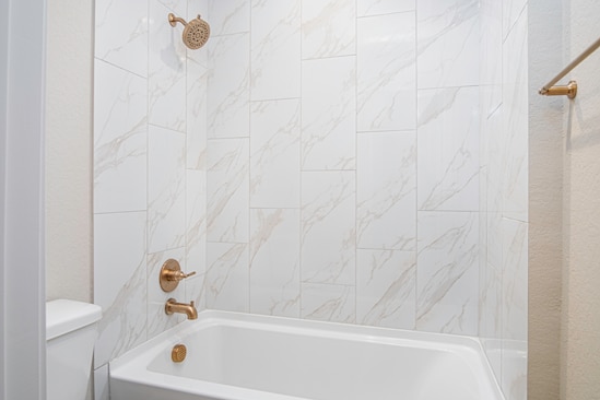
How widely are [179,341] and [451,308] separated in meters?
1.31

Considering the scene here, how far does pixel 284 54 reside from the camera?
186 cm

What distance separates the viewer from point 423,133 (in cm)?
167

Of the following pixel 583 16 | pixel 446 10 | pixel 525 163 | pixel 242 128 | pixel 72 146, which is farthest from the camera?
pixel 242 128

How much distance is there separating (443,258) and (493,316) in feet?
1.21

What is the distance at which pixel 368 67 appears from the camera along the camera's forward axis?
5.70 feet

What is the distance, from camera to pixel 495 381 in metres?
1.29

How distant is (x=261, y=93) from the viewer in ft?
6.24

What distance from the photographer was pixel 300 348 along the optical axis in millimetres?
1779

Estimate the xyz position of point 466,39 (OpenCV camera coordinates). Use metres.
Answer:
(0.77, -0.74, 1.61)

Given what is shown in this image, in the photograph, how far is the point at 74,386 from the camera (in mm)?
1100

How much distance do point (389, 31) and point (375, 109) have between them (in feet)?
1.27

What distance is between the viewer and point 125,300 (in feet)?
4.82

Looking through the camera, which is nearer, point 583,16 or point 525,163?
point 583,16

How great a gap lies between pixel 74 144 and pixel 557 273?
5.10ft

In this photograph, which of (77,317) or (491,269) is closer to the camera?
(77,317)

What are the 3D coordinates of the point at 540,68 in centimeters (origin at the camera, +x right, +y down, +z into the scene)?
(63, -35, 91)

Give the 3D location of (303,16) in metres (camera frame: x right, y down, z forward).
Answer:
(0.02, -0.96, 1.83)

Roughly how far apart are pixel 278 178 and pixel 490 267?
1.07 meters

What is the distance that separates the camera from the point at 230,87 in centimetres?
196

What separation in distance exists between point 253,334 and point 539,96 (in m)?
1.63

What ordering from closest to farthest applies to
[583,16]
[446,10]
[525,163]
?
[583,16] → [525,163] → [446,10]

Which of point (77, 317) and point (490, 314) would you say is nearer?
point (77, 317)
